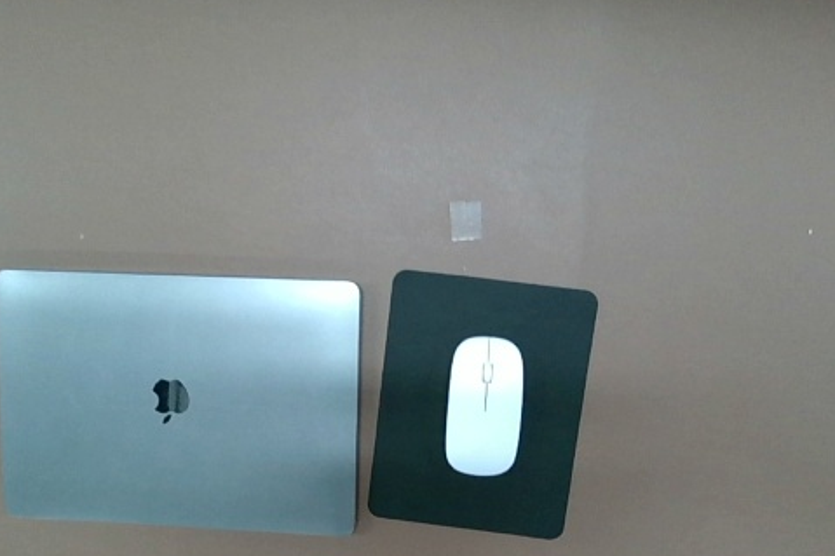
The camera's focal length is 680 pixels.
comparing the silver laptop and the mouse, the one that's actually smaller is the mouse.
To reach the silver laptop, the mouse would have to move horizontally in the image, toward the left.
